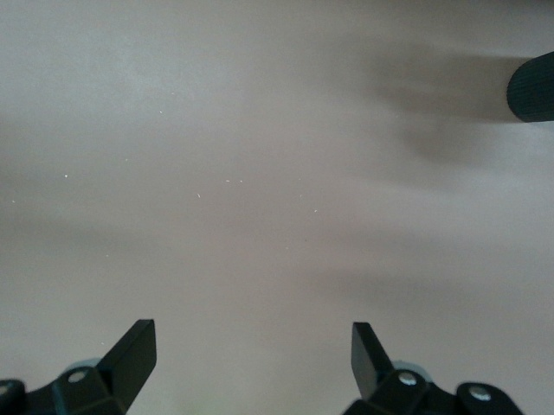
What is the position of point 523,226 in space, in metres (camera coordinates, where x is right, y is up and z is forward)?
(0.411, -0.031, 0.558)

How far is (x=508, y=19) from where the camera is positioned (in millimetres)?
496

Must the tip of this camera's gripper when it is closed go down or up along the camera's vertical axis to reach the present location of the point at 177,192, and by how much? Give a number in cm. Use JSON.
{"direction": "up", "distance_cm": 8.7}

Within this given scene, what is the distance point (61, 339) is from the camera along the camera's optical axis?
1.979 feet

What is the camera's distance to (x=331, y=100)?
52.0cm

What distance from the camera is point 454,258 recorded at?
0.569 m

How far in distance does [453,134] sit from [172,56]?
1.490 ft

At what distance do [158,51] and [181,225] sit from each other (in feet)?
0.897

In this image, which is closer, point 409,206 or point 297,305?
point 409,206

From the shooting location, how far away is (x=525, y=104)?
0.477 meters

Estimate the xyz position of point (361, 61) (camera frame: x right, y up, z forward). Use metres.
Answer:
(0.125, 0.225, 0.508)

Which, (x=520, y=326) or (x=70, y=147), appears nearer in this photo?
(x=70, y=147)

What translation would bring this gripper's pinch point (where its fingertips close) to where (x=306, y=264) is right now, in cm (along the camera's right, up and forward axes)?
(5.8, -3.5, 40.8)

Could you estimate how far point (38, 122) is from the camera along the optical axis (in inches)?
20.77

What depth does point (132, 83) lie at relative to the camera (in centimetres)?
51.6

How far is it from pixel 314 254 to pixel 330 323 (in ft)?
0.436

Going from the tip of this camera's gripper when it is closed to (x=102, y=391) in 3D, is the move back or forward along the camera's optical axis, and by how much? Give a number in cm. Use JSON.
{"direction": "back", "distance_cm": 5.9}

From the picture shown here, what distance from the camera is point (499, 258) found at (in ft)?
1.866

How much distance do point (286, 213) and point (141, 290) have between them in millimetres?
288

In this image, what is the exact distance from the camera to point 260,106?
1.713 feet

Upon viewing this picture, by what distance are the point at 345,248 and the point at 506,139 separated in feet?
1.017

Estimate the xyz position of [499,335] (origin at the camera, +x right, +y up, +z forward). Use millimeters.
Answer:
(396, -228, 597)

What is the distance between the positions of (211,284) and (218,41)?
394mm

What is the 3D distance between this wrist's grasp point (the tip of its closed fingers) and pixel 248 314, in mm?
448
